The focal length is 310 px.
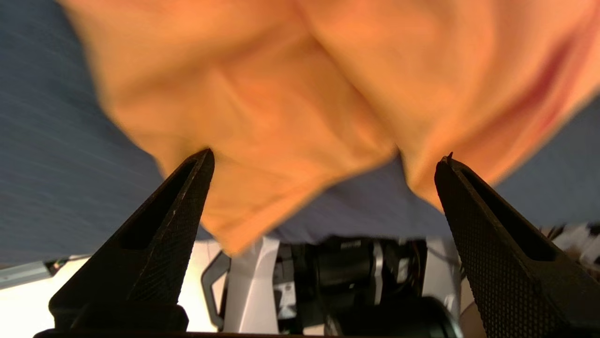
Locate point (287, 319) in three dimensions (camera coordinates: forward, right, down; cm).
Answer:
(66.6, -3.1, 31.7)

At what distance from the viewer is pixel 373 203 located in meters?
0.192

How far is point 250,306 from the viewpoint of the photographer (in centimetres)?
58.8

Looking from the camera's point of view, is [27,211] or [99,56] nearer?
[99,56]

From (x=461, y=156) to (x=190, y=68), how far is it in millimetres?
132

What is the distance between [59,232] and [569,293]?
20.9 cm

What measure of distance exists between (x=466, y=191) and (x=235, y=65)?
0.300 ft

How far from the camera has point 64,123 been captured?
0.120 metres

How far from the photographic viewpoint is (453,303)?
27.90 inches

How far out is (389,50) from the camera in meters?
0.119

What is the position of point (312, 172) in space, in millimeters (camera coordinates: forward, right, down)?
(139, 5, -1)

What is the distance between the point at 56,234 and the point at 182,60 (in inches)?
5.04

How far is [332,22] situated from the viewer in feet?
0.360

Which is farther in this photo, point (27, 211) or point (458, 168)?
point (27, 211)

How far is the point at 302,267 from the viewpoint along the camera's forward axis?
2.116 feet

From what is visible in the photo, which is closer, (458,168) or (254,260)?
(458,168)

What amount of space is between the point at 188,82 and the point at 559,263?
125mm

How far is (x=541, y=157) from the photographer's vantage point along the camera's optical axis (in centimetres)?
20.5

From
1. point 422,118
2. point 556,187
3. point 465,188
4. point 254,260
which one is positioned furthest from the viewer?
point 254,260

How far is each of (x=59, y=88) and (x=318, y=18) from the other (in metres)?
0.099

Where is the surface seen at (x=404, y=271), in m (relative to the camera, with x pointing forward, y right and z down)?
(0.703, 0.237, 0.222)

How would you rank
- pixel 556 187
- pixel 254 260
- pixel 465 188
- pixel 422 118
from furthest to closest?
1. pixel 254 260
2. pixel 556 187
3. pixel 422 118
4. pixel 465 188

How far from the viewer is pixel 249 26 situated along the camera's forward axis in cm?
10.3
